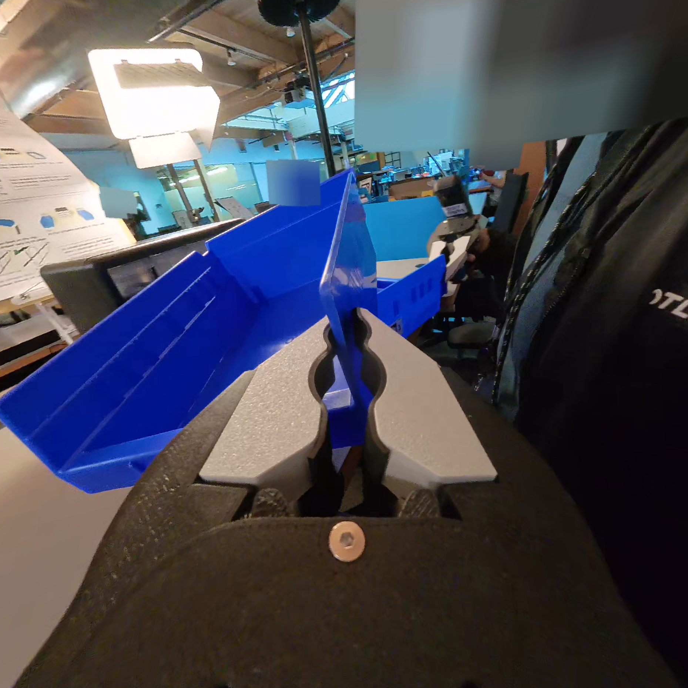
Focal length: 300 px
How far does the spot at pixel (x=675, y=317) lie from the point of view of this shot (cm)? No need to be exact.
14 centimeters

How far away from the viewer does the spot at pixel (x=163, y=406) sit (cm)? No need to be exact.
25 centimeters

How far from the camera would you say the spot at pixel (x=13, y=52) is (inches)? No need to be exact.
115 inches

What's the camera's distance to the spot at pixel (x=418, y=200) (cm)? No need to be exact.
102 centimeters

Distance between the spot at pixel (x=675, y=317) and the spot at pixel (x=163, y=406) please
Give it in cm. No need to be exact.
33 centimeters

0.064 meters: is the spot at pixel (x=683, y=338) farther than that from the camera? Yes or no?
Yes

